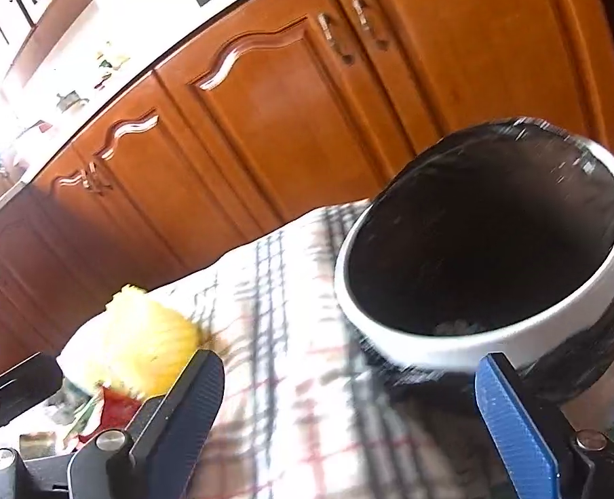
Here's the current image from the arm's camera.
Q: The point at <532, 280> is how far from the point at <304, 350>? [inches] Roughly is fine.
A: 8 inches
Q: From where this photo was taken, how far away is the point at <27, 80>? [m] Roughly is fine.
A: 1.64 metres
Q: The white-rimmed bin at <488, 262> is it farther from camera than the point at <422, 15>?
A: no
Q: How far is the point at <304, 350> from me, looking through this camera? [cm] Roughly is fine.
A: 26 centimetres
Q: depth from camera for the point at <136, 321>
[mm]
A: 315 millimetres
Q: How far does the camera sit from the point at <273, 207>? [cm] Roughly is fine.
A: 102 centimetres
